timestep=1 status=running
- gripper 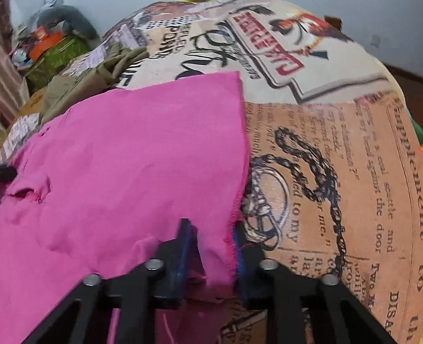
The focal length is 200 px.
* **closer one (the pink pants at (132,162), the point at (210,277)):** The point at (210,277).
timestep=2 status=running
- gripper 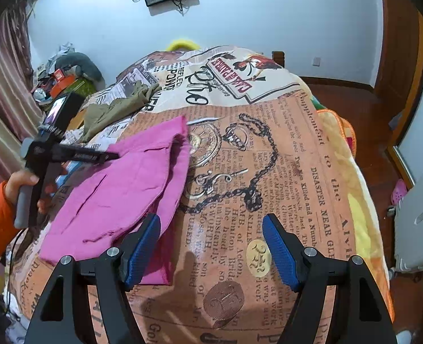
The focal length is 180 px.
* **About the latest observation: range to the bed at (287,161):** 0.25 meters.
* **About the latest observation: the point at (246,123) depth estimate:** 0.31 meters.
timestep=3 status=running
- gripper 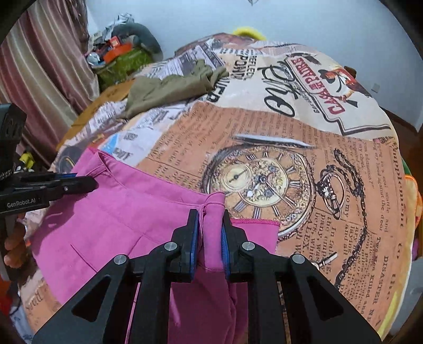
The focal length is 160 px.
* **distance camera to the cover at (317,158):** 0.18 meters.
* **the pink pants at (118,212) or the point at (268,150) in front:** The pink pants at (118,212).
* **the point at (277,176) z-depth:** 0.17 meters.
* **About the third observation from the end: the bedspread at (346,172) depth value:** 0.14 meters.
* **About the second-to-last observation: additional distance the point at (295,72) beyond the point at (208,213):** 1.18 meters.
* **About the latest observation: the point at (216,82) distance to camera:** 0.31 meters.
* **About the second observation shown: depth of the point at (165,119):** 0.38 meters.
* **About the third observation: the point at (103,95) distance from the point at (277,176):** 0.98 meters.
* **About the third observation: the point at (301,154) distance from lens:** 0.18 meters.
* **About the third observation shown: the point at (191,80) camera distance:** 0.28 meters.
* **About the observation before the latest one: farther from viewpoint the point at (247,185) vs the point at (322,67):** The point at (322,67).
